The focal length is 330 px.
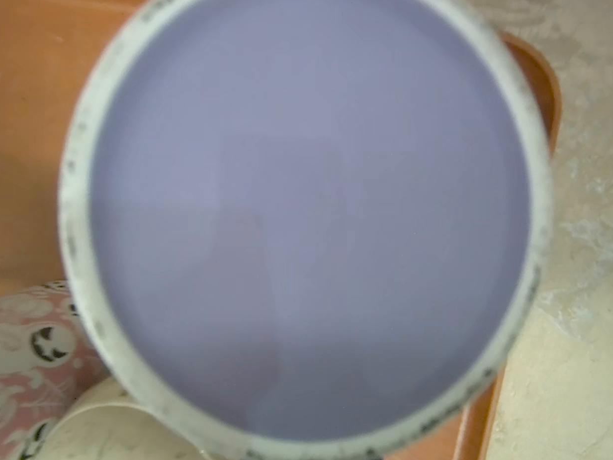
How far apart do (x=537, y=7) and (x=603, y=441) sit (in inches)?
8.24

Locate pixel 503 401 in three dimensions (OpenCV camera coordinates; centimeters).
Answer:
(10.4, 8.5, 17.8)

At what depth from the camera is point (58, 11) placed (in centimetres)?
20.0

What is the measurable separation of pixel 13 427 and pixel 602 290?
0.271 meters

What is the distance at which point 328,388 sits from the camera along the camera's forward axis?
63mm

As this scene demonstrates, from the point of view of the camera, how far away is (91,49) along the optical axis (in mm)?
198

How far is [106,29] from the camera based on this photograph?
0.196 m

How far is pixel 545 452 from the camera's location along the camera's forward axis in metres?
0.176

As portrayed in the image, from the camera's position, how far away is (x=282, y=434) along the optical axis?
6.3 centimetres

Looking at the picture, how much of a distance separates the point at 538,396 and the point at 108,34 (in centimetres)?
30.5

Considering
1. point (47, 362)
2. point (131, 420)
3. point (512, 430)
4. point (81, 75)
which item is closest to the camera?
point (131, 420)

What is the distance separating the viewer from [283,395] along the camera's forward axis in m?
0.063

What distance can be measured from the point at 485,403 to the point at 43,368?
0.690 ft

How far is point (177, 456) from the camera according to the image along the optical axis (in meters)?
0.120

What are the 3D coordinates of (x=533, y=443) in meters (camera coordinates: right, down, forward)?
(0.119, 0.105, 0.177)

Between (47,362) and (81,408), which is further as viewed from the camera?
(47,362)

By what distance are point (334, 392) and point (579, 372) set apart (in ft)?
0.584

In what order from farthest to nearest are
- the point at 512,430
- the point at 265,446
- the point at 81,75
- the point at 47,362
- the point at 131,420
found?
the point at 81,75 > the point at 512,430 > the point at 47,362 > the point at 131,420 > the point at 265,446

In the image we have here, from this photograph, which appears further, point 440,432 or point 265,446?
point 440,432

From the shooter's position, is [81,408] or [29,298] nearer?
[81,408]

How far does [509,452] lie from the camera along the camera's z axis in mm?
179

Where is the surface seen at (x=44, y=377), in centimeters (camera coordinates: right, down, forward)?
(-11.7, 6.1, 15.2)

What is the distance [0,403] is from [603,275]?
274mm
